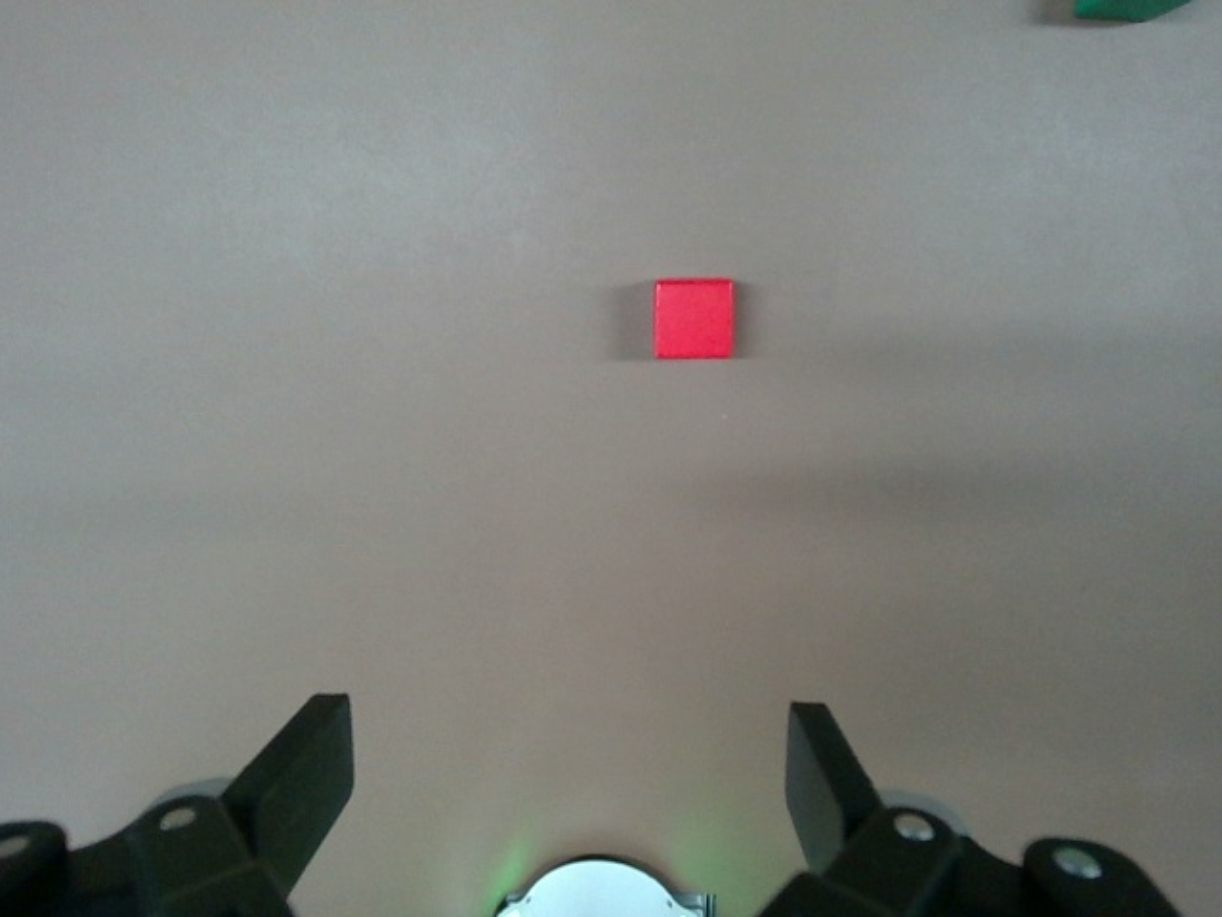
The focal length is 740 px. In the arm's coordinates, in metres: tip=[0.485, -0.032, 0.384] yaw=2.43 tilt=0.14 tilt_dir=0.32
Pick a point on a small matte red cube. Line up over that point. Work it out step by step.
Small matte red cube: at (694, 310)
Going straight down, the gripper lands at: (641, 439)
Error right in the picture ≈ 0.037 m
Error up in the picture ≈ 0.092 m
Picture right, in the arm's axes = (cos(yaw), sin(yaw)) = (cos(2.43), sin(2.43)) = (-0.757, 0.653)
Picture up, in the arm's axes = (-sin(yaw), cos(yaw)) = (-0.653, -0.757)
Move = error right * picture right + error up * picture up = 0.037 * (-0.757, 0.653) + 0.092 * (-0.653, -0.757) = (-0.088, -0.045) m
Goal = tip + move = (0.485, -0.032) + (-0.088, -0.045) = (0.397, -0.077) m
Length of the move = sqrt((-0.088)^2 + (-0.045)^2) = 0.099 m
Already lined up (within 0.02 m)? 0.099 >= 0.02, so no
